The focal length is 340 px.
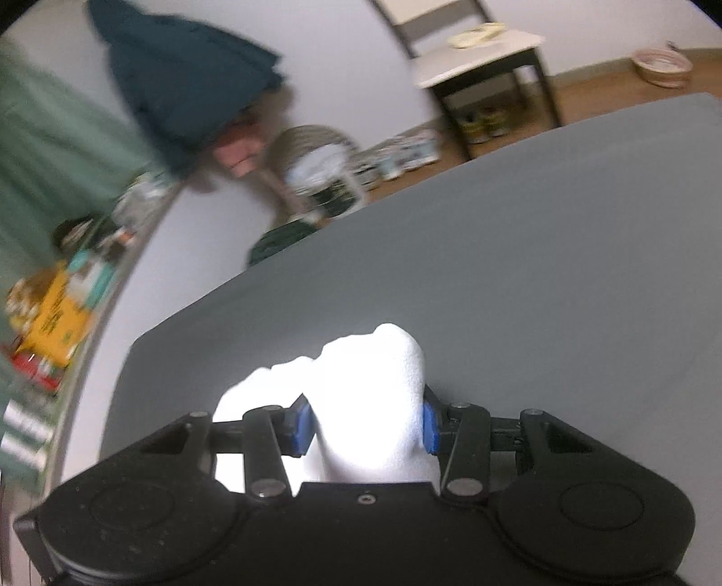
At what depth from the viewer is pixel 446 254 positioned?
35.4 cm

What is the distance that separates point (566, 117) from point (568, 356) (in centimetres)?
132.9

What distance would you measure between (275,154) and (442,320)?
4.991 ft

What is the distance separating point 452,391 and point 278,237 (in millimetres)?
1142

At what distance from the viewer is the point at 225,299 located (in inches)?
23.67

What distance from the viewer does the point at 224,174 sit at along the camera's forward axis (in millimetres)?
1466

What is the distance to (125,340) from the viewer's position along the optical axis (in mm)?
891

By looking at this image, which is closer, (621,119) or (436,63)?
(621,119)

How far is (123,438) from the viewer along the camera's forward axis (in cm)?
60.2

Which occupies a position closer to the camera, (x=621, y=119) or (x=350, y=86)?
(x=621, y=119)

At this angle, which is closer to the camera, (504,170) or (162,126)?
(504,170)

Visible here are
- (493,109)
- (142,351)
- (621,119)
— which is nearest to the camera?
(621,119)

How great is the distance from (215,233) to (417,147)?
0.96 metres

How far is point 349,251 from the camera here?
0.45 meters

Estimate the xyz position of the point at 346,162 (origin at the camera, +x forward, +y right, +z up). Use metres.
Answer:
(1.277, -0.093, 0.614)

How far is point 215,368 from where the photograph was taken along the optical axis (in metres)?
0.51

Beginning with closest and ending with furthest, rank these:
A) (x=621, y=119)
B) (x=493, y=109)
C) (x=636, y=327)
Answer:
(x=636, y=327) → (x=621, y=119) → (x=493, y=109)

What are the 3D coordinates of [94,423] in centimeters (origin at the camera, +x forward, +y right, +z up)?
(72.6, -84.2, -34.4)

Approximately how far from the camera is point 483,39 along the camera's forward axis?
0.82 metres

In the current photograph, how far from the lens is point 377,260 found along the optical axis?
0.41m

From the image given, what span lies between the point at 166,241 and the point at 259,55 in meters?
0.86

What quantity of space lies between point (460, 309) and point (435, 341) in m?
0.04

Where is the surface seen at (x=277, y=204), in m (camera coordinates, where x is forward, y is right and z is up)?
(1.783, -0.521, 0.610)
